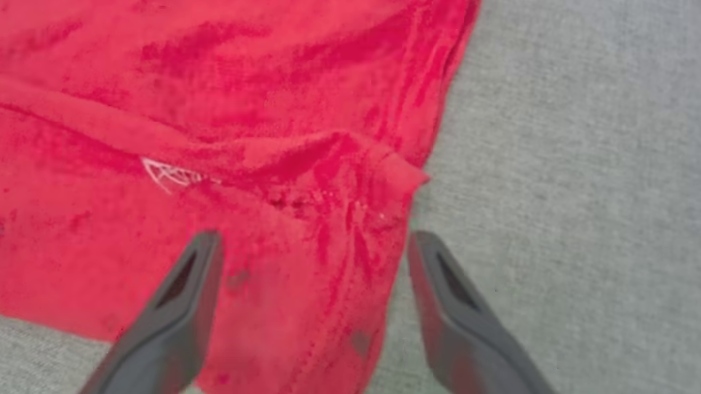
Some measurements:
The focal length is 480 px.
> Does pixel column 652, row 354 appear deeper in the image than pixel column 624, row 14?
[1] No
[2] Yes
[1] No
> Let me know whether pixel column 43, row 304 is farther from the camera than 6 centimeters.
[1] Yes
[2] No
[1] Yes
> Depth to pixel column 157, row 123, please.
[1] 32 centimeters
[2] 7 centimeters
[3] 15 centimeters
[3] 15 centimeters
> How far are pixel column 157, row 123 and pixel column 43, row 304 from each other?
[1] 4 centimeters
[2] 11 centimeters
[3] 7 centimeters
[3] 7 centimeters
> i need the depth for pixel column 629, row 213
[1] 26 centimeters
[2] 16 centimeters
[3] 42 centimeters
[4] 67 centimeters
[2] 16 centimeters
> i need the depth for pixel column 76, row 332
[1] 56 centimeters
[2] 27 centimeters
[3] 114 centimeters
[4] 13 centimeters
[4] 13 centimeters
